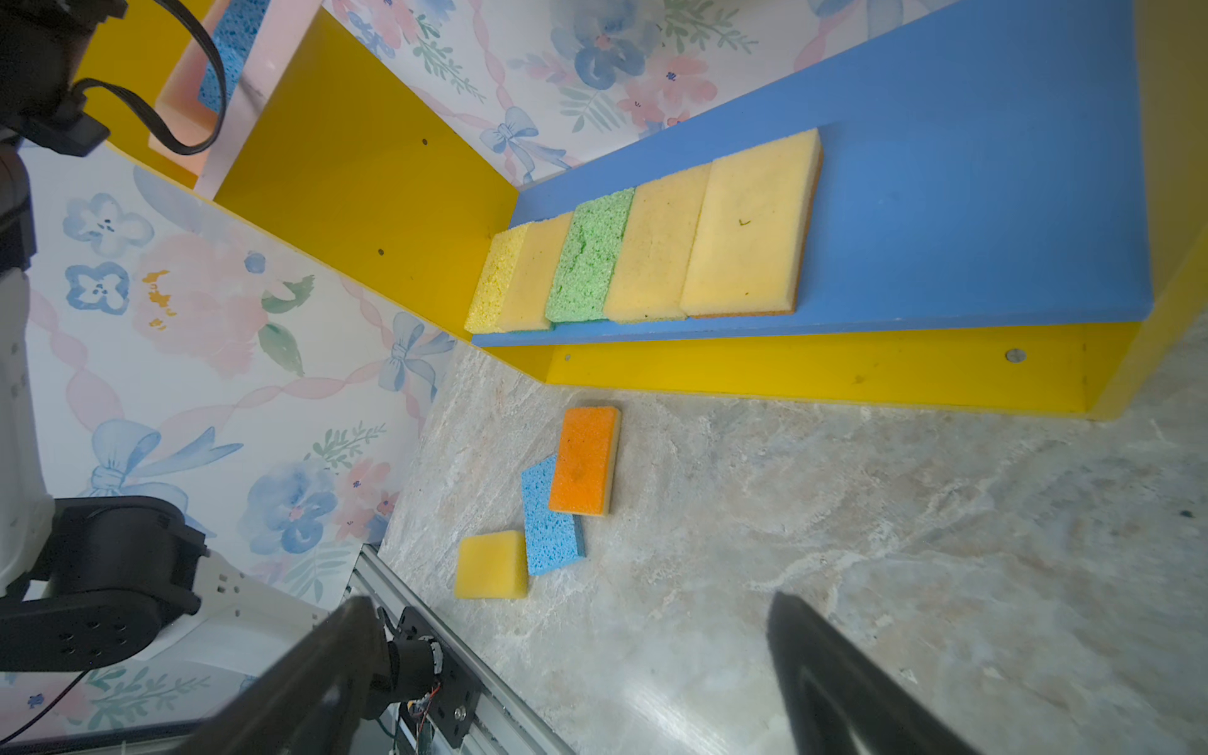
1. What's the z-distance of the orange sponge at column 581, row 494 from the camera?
roughly 0.464 meters
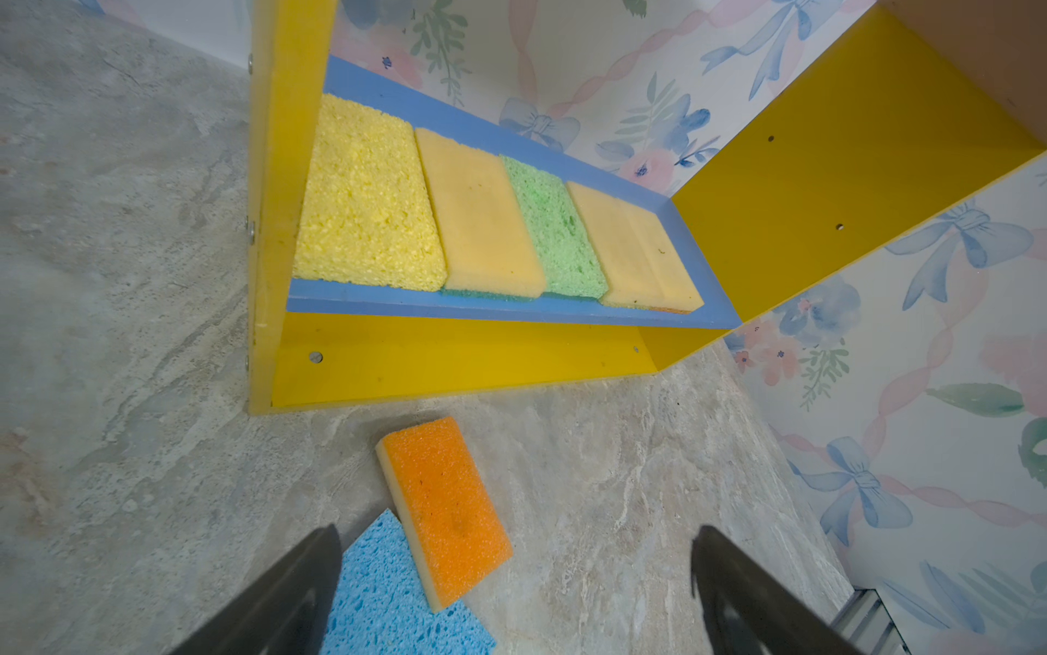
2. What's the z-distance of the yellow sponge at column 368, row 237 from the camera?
roughly 0.189 meters
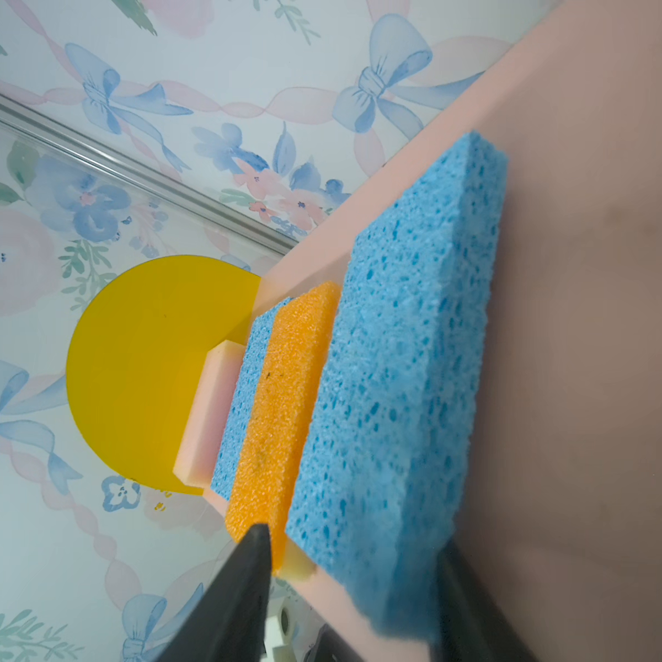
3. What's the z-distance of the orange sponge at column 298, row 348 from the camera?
roughly 0.177 meters
